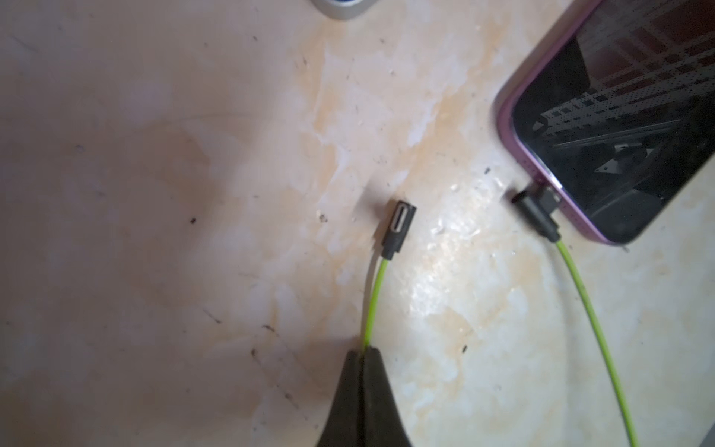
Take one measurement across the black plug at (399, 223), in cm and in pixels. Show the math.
Real size ≈ 2.0 cm
Endpoints: (385, 258), (408, 203)
Size in pixels = √((408 − 385)² + (258 − 203)²) = 60 px
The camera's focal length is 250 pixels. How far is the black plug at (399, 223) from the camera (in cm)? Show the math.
Distance from the camera = focal length × real size / size in pixels = 250 × 2.0 / 60 = 8.3 cm
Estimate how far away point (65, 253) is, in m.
0.09
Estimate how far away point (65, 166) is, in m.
0.08
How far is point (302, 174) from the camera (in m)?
0.09
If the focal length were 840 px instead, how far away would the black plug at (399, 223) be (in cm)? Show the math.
Distance from the camera = focal length × real size / size in pixels = 840 × 2.0 / 60 = 28.0 cm
